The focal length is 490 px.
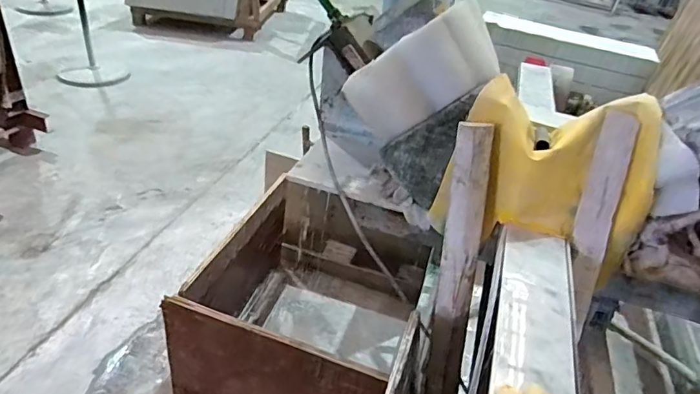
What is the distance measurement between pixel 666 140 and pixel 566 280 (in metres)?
0.32

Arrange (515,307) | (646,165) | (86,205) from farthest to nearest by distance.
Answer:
(86,205)
(646,165)
(515,307)

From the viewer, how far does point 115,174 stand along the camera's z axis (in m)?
2.25

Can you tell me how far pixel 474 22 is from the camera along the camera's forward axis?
3.041ft

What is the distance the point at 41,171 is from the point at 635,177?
2.28 metres

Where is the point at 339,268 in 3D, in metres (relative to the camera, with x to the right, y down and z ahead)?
(-0.037, 0.262, 1.794)

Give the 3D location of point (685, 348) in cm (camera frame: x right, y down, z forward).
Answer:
(104.0, 47.0, 151.3)

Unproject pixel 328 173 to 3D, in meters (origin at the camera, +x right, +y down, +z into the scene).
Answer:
(-0.049, -0.053, 1.101)

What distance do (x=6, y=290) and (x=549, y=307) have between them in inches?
65.77

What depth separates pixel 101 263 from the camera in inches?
68.32

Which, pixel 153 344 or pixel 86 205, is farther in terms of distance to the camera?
pixel 86 205

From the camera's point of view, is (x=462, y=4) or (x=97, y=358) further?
(x=97, y=358)

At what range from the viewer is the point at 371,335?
162.9 cm

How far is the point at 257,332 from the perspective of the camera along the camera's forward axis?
3.602ft

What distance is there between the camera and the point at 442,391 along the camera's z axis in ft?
3.20

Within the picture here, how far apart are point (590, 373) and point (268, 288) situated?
101.5 centimetres

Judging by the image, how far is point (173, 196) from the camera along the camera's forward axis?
2.13 meters

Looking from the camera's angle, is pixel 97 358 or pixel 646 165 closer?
pixel 646 165

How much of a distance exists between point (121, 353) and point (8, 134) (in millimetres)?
1402

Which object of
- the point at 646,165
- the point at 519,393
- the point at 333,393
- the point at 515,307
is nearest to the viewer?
the point at 519,393

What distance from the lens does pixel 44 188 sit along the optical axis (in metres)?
2.05

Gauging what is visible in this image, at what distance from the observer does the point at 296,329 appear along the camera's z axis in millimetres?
1604

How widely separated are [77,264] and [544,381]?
1.64 m
